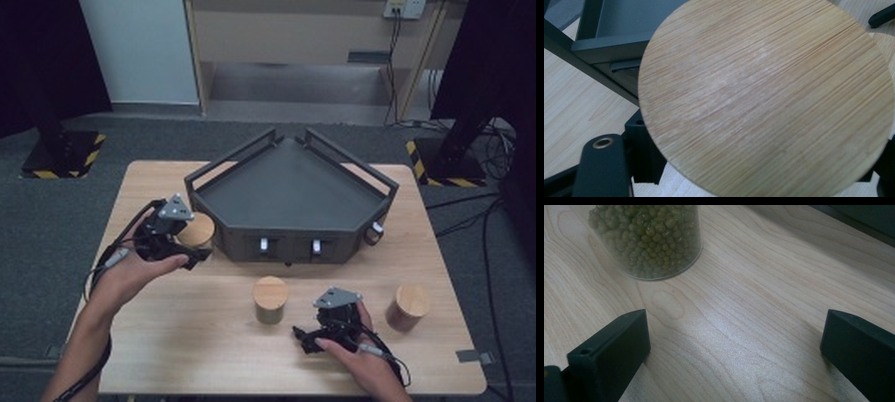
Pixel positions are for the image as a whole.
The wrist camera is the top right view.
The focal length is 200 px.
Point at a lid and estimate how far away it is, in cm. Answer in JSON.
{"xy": [768, 87], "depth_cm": 5.8}
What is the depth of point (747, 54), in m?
0.063
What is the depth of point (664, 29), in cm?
6.7
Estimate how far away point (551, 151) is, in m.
0.274
